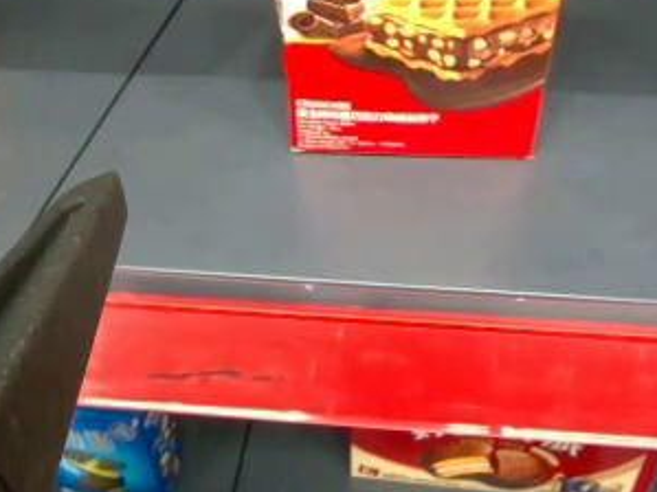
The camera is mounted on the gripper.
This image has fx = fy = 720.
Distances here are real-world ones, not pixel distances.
Operator: Measure the spot at pixel x=469, y=84 to the spot at pixel x=460, y=29, straight line.
Robot: Roughly 2.5 centimeters.
Operator: Who's closer to the camera, the spot at pixel x=297, y=80 or the spot at pixel x=587, y=337?
Robot: Should be the spot at pixel x=587, y=337.
Operator: Of the spot at pixel x=469, y=84 and the spot at pixel x=352, y=352, which one is farther from the camera?
Robot: The spot at pixel x=469, y=84 sits farther back.
Operator: Camera distance of the spot at pixel x=460, y=29?
Robot: It's roughly 27.4 centimeters from the lens.
Operator: Tell me the distance between the camera and the spot at pixel x=163, y=302.
Robot: It's about 24.6 centimeters away.
Operator: depth of the spot at pixel x=240, y=176
Robot: 29.6 centimeters.
